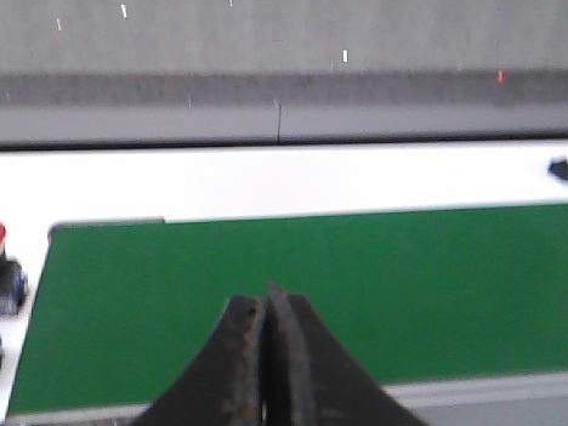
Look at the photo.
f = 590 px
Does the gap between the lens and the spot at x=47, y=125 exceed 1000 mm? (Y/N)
N

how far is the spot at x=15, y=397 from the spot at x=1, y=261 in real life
13.1 cm

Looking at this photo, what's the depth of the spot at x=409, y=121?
62.3 cm

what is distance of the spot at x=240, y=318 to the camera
10.5 cm

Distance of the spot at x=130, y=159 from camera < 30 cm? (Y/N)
N

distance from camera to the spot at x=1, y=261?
41.6 cm

